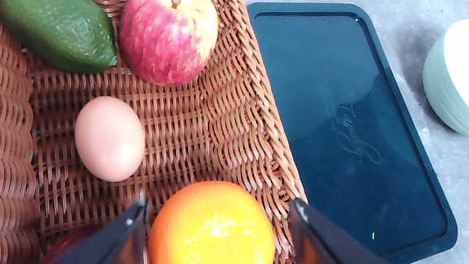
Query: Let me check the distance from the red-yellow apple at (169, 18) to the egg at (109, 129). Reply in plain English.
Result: A straight line from the red-yellow apple at (169, 18) to the egg at (109, 129) would be 3.2 inches long.
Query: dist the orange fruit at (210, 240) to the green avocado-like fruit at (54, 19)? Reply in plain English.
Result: The segment joining the orange fruit at (210, 240) and the green avocado-like fruit at (54, 19) has a length of 6.7 inches.
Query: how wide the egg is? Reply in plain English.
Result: The egg measures 1.7 inches across.
